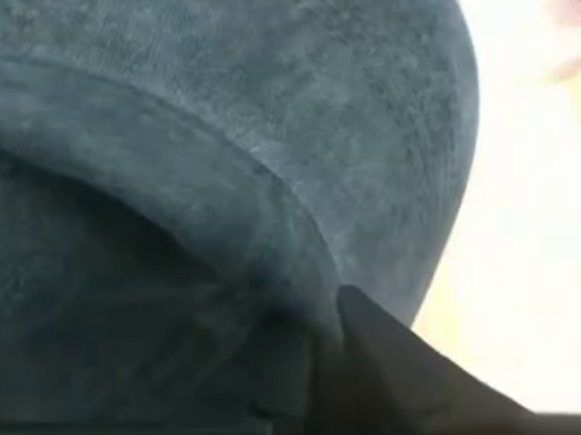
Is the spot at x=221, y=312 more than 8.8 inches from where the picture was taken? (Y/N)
N.
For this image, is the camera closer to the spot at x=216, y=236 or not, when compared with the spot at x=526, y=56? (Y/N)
Y.
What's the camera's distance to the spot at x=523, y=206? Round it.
11 inches.
